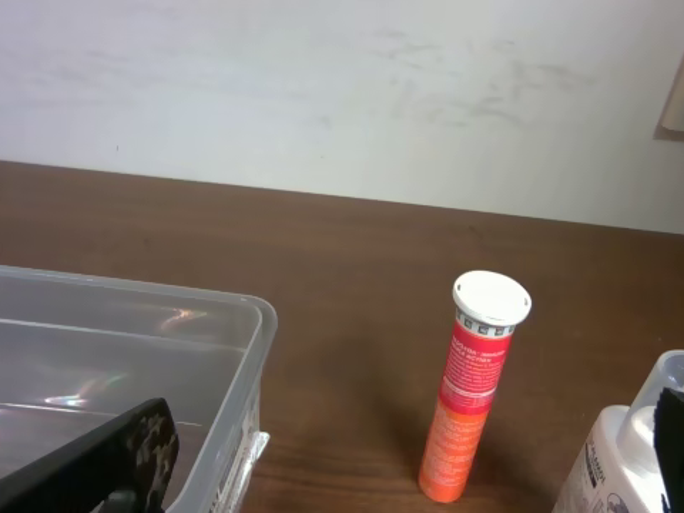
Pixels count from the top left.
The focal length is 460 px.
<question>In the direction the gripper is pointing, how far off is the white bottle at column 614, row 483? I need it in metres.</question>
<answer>The white bottle at column 614, row 483: 0.060 metres.</answer>
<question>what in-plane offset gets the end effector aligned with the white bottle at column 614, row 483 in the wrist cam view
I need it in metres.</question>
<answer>Correction is 0.088 metres to the right and 0.091 metres down.</answer>
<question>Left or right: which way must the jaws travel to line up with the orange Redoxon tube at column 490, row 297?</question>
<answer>Right, I think.</answer>
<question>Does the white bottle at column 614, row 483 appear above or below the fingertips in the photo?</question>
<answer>In the photo, the white bottle at column 614, row 483 is below the fingertips.</answer>
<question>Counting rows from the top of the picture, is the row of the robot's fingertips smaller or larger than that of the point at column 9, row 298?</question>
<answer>The row number is larger for the robot's fingertips.</answer>
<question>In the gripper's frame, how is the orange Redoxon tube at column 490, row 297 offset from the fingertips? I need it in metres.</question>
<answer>Measured from the fingertips in the gripper's frame, the orange Redoxon tube at column 490, row 297 lies 0.041 metres to the right, 0.031 metres down and 0.107 metres forward.</answer>
